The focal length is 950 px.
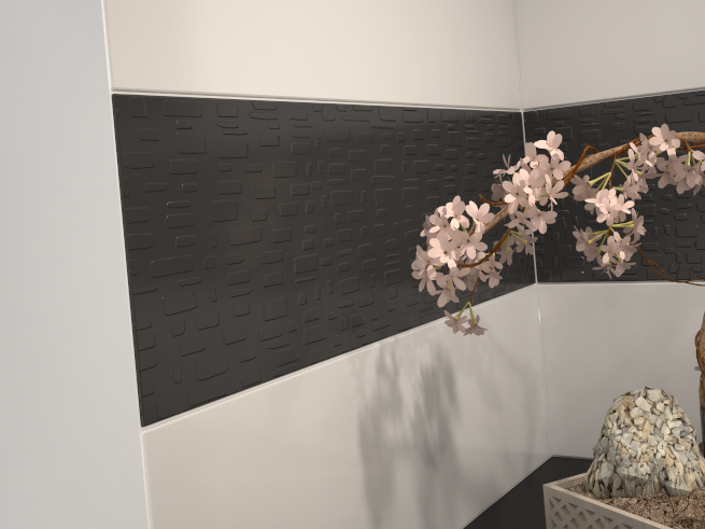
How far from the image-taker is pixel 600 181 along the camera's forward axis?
148 cm

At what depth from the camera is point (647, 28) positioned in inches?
55.5

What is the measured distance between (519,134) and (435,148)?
0.98 ft

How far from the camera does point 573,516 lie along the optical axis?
1.19 metres

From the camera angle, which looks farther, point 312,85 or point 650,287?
point 650,287

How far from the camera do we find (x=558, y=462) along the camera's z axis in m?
1.54

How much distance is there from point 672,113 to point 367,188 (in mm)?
559

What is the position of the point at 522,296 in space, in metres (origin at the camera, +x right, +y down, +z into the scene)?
(0.26, 0.05, 1.50)

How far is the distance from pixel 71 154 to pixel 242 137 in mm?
176

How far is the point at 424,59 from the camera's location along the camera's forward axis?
124 cm

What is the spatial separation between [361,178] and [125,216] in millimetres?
378

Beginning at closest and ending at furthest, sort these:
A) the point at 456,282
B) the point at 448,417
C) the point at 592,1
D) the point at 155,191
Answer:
1. the point at 155,191
2. the point at 456,282
3. the point at 448,417
4. the point at 592,1

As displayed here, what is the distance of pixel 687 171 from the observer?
3.63ft

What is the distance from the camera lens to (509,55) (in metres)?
1.49

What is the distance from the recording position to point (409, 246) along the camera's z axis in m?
1.19

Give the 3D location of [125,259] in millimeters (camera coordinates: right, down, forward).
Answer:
(-188, -5, 787)

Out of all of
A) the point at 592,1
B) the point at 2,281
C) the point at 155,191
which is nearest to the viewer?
the point at 155,191

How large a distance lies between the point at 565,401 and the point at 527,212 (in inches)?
23.9

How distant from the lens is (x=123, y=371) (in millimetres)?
800

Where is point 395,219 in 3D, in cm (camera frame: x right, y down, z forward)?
(5, -6, 117)

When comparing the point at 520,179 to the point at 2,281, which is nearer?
the point at 2,281

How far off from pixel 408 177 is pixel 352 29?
21 centimetres
